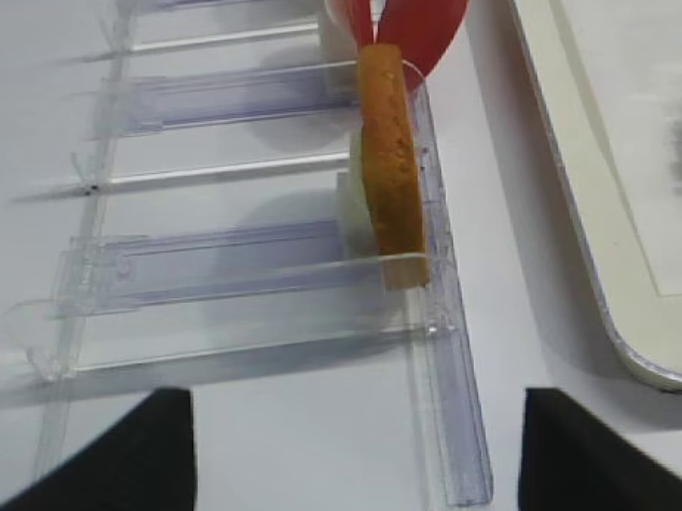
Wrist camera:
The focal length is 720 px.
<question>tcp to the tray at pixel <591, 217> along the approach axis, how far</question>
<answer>Approx. 21.5 centimeters</answer>
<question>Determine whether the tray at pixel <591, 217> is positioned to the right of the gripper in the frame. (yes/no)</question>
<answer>Yes</answer>
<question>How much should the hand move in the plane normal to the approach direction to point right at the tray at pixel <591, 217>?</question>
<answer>10.9 centimeters right / 2.8 centimeters down</answer>
